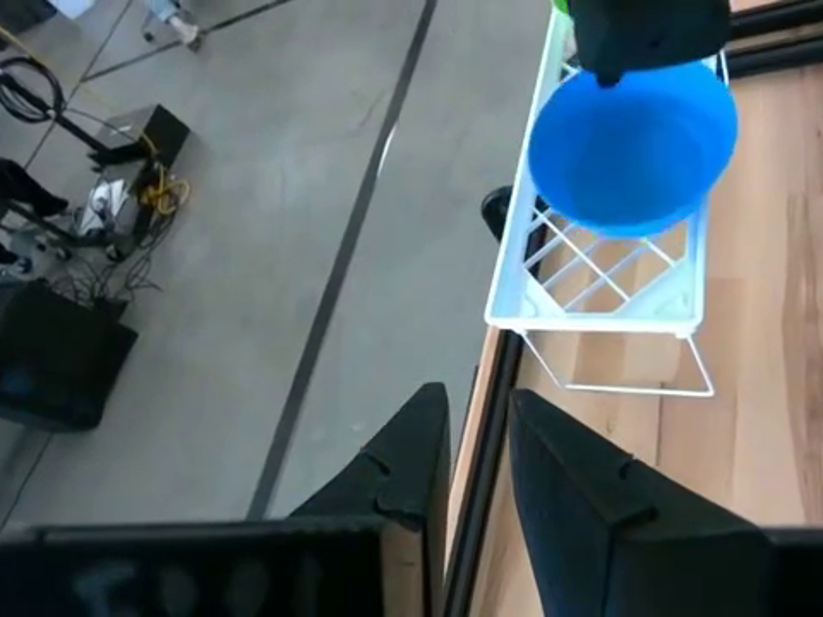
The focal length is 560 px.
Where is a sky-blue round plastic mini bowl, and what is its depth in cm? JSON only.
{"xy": [630, 139], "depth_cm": 33.5}
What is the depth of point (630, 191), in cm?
32.4
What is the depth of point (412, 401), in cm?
9.9
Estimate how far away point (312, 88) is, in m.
2.68
